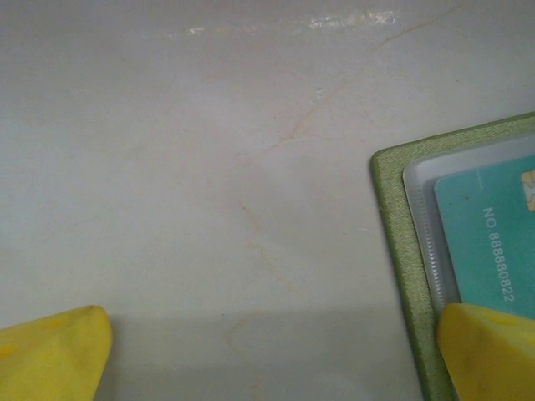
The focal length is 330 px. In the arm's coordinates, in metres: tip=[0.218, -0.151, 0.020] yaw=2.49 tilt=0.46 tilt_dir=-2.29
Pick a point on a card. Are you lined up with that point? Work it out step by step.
Card: pixel (486, 202)
Where the gripper would land: (272, 314)
Offset right in the picture: about 0.064 m
Offset up in the picture: about 0.034 m
Picture right, in the arm's axes = (cos(yaw), sin(yaw)) = (cos(2.49), sin(2.49)) = (-0.795, 0.606)
Picture up, in the arm's axes = (-sin(yaw), cos(yaw)) = (-0.606, -0.795)
Move = offset right * picture right + offset up * picture up = 0.064 * (-0.795, 0.606) + 0.034 * (-0.606, -0.795) = (-0.071, 0.012) m
Goal = tip + move = (0.218, -0.151) + (-0.071, 0.012) = (0.147, -0.139) m
Length of the move = sqrt((-0.071)^2 + 0.012^2) = 0.072 m
Lined up (within 0.02 m)? 0.072 >= 0.02, so no
